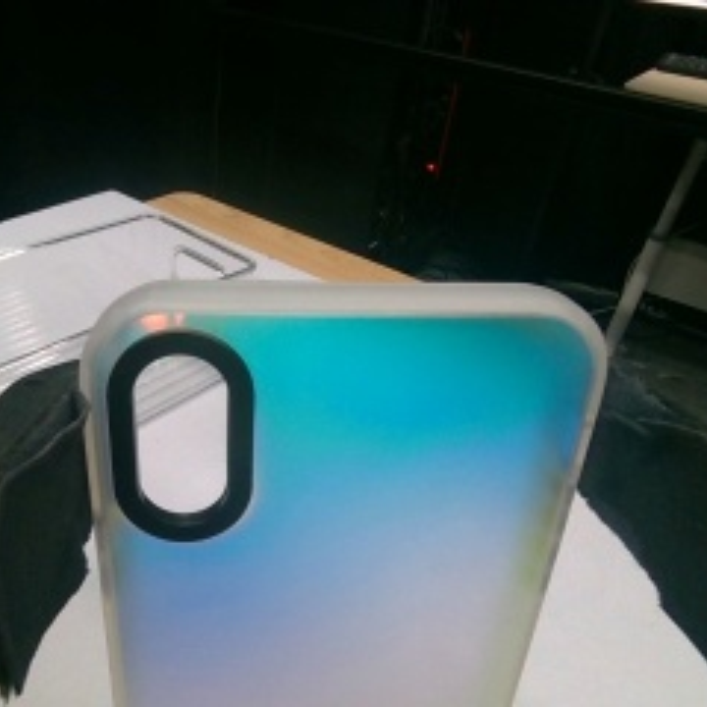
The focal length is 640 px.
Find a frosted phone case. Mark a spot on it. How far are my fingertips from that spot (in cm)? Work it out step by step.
Where the fingertips would meet: at (335, 390), depth ~ 11.2 cm
Frosted phone case: at (340, 590), depth ~ 9.4 cm
Ahead = object depth - fingertip depth = 9.4 - 11.2 = -1.8 cm
Right of the fingertips ~ -0.1 cm
Down from the fingertips ~ 2.8 cm
Total distance = sqrt(ahead**2 + right**2 + down**2) = sqrt((-1.8)**2 + (-0.1)**2 + 2.8**2) = 3.3 cm
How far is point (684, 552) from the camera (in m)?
0.077
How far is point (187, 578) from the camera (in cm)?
9.1
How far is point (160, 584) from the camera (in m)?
0.091
